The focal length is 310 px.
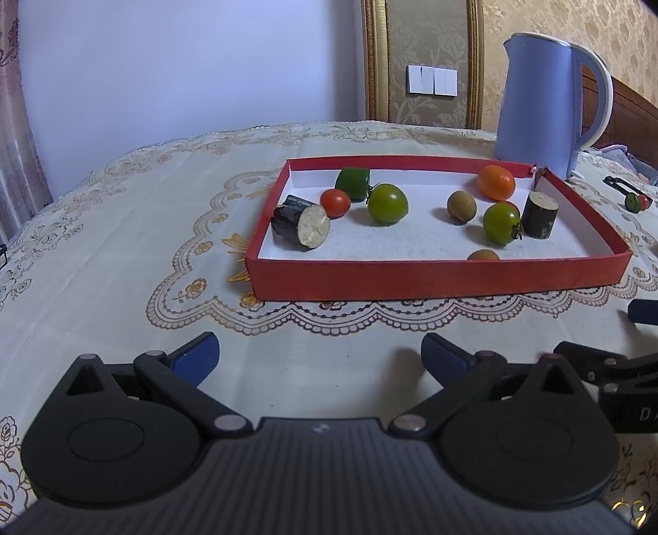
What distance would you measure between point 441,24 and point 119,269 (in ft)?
3.327

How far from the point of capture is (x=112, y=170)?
20.47 inches

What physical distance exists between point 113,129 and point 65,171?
28.7 cm

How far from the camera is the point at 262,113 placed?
871 millimetres

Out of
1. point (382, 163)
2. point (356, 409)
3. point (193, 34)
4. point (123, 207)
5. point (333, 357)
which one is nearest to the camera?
point (356, 409)

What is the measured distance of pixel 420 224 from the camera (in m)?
0.261

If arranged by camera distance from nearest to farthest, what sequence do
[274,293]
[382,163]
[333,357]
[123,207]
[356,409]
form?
1. [356,409]
2. [333,357]
3. [274,293]
4. [382,163]
5. [123,207]

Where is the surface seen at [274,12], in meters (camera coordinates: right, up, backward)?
(-0.139, 0.746, -0.689)

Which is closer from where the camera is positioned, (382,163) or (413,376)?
(413,376)

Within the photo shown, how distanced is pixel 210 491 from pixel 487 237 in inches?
10.46

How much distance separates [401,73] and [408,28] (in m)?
0.150

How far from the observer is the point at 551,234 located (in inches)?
9.48

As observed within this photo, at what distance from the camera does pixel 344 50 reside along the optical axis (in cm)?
78.7

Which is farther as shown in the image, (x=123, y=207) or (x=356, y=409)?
(x=123, y=207)

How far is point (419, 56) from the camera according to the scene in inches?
29.08

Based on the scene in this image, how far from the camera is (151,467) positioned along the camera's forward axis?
4.3cm

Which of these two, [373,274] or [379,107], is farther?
[379,107]

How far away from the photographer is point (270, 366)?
0.512ft

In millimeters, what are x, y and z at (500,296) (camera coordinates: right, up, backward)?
(124, -24, -186)

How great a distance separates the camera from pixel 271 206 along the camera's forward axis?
0.250 meters

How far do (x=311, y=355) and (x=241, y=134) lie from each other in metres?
0.561

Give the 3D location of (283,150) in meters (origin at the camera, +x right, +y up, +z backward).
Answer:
(-0.060, 0.176, -0.467)

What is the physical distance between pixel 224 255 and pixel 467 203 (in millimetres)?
213
